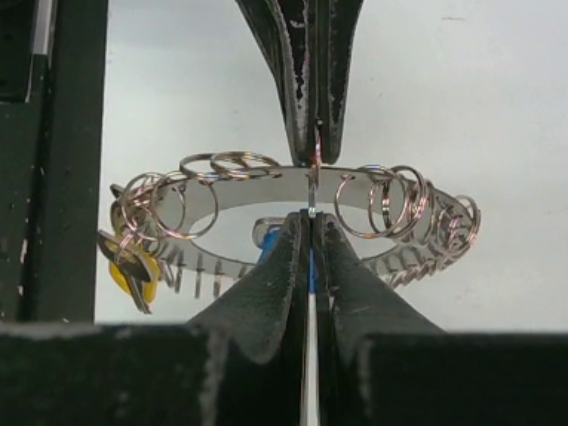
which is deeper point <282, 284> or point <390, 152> point <390, 152>
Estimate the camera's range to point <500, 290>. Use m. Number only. 0.428
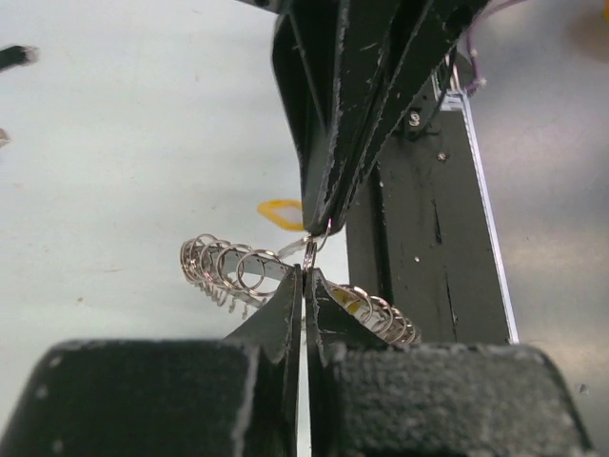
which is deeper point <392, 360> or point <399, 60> point <399, 60>
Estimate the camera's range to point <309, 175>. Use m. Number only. 0.136
